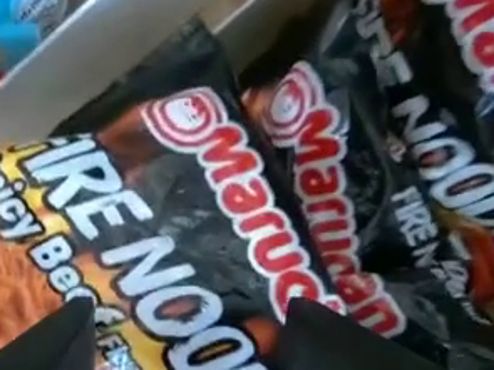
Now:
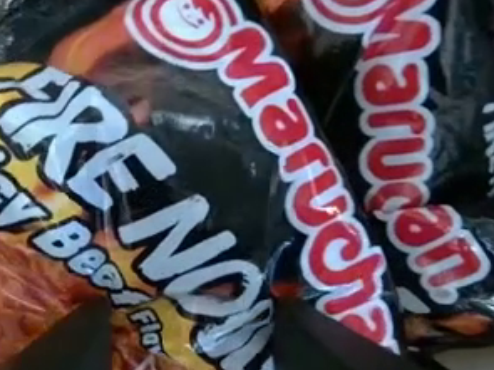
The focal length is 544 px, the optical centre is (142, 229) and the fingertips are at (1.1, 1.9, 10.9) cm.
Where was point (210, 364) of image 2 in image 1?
out of view
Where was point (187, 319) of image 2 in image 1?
[156, 339]
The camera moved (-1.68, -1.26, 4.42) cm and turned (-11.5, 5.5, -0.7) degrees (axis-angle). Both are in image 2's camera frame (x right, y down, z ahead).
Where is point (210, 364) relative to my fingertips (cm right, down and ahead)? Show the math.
In image 1: out of view, so can't triangulate
Depth ≈ 9.9 cm
Right of the camera = (x - centre x) × depth / focal length = (210 - 142) × 9.9 / 544 = 1.2 cm
Down from the camera = (y - centre y) × depth / focal length = (364 - 229) × 9.9 / 544 = 2.5 cm
From the fingertips = (right, down, depth) - fingertips = (1.2, 2.5, 9.9) - (1.1, 1.9, 10.9) = (0.1, 0.6, -1.0) cm
Between the fingers? yes
